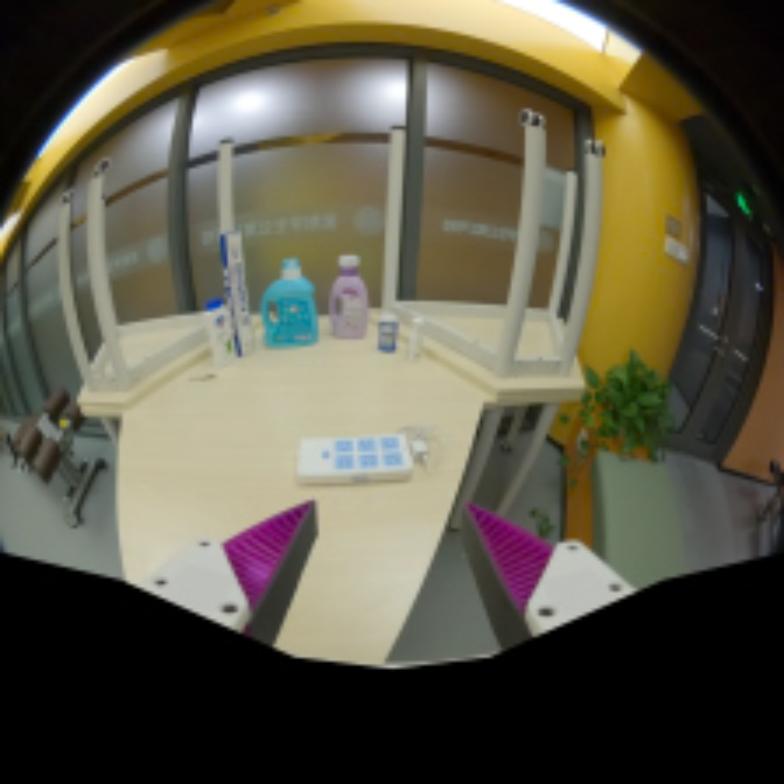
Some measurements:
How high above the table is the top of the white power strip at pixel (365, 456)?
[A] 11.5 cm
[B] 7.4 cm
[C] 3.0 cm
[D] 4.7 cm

C

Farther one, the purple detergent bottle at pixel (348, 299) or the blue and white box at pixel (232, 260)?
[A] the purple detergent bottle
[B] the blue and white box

A

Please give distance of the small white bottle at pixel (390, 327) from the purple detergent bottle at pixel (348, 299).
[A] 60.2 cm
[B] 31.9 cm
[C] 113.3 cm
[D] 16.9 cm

D

